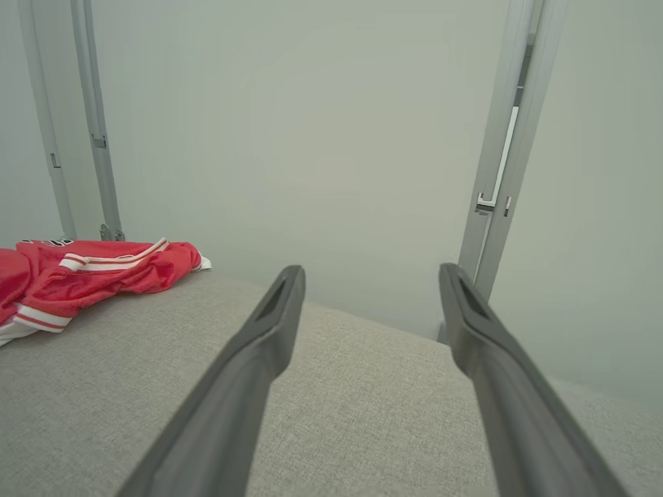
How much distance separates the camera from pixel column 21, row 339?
Roughly 0.342 meters from the viewpoint.
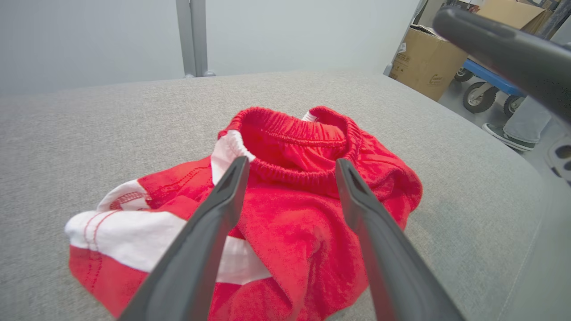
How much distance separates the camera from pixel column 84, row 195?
Roughly 0.158 meters from the viewpoint.
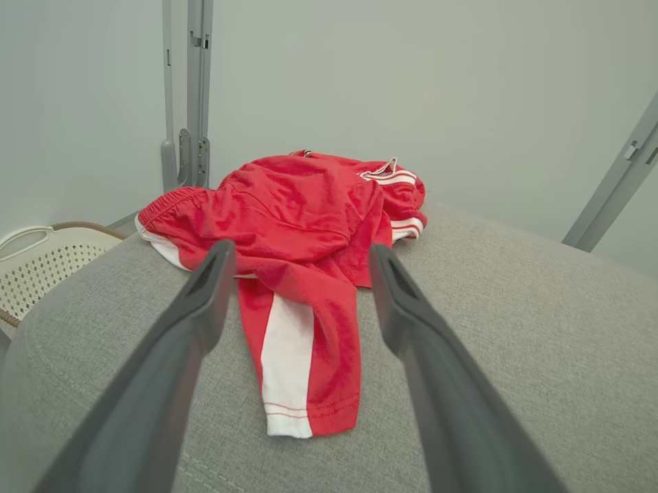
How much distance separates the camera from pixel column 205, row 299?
Roughly 0.079 meters from the viewpoint.
